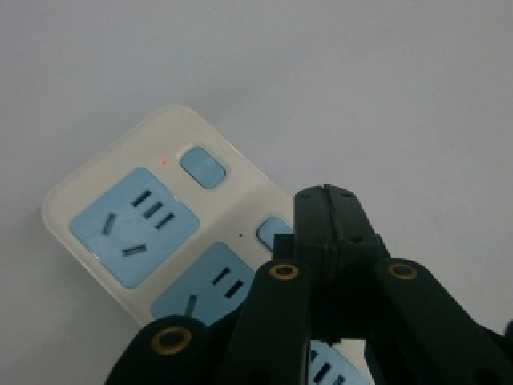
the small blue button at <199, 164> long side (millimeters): 17
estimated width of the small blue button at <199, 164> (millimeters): 11
